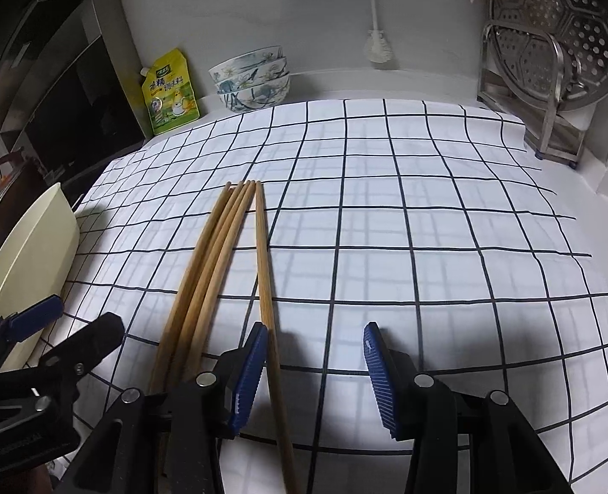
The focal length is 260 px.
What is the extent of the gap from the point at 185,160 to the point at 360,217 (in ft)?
0.836

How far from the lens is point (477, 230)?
0.151m

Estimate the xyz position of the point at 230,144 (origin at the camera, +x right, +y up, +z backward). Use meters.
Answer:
(-0.092, 0.130, -0.303)

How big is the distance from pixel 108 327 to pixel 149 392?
0.051 meters

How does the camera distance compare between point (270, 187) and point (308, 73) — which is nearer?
point (270, 187)

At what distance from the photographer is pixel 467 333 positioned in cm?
11.0

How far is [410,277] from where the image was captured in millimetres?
139

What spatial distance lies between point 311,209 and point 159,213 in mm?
161

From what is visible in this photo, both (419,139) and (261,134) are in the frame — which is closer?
(419,139)

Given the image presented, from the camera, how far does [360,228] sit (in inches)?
6.76

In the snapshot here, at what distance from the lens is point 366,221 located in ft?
0.573

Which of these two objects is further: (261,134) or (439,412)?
(261,134)

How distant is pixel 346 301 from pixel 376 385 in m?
0.056

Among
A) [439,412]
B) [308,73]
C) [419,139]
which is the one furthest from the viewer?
[308,73]

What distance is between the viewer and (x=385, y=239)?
0.529 feet

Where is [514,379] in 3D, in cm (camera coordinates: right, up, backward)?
(10.6, -6.4, -8.6)

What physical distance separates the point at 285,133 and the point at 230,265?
0.192 m

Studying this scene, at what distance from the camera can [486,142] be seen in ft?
0.737

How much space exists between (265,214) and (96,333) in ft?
0.471

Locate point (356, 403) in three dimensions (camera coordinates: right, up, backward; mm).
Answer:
(23, -70, -101)

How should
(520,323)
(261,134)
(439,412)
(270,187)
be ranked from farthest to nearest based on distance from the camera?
1. (261,134)
2. (270,187)
3. (520,323)
4. (439,412)

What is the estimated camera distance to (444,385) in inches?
2.56

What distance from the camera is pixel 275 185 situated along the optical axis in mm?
222
